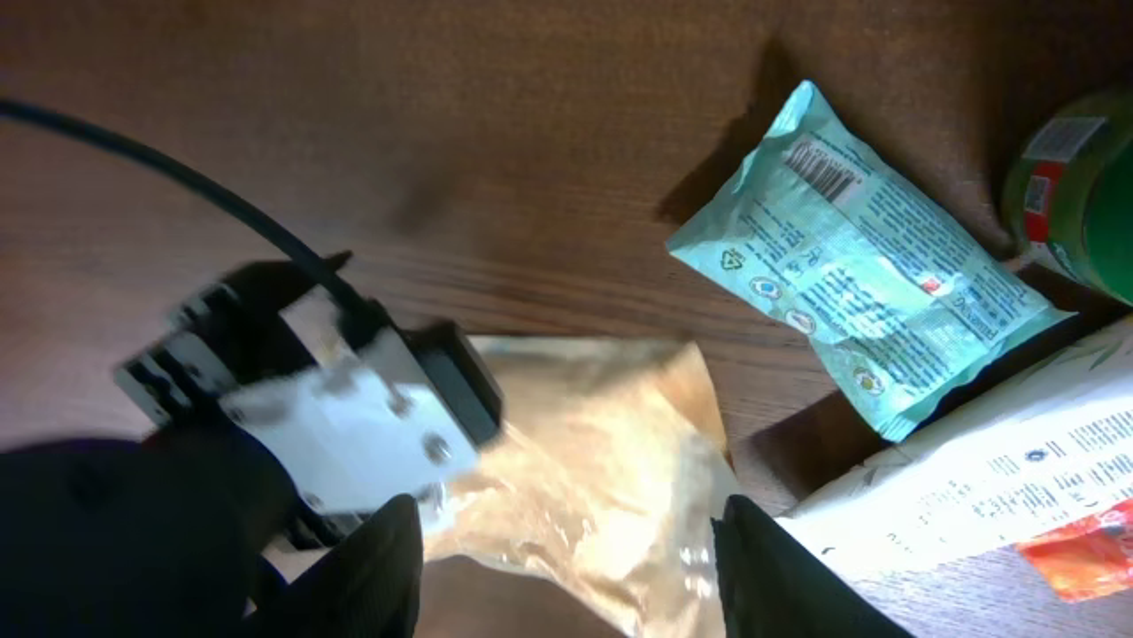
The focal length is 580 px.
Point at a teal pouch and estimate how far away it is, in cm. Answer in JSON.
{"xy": [820, 236], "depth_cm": 20.7}
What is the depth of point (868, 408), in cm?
22.8
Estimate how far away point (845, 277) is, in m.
0.210
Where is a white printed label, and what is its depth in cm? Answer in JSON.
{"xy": [1059, 140], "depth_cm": 18.3}
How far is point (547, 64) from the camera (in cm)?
25.1
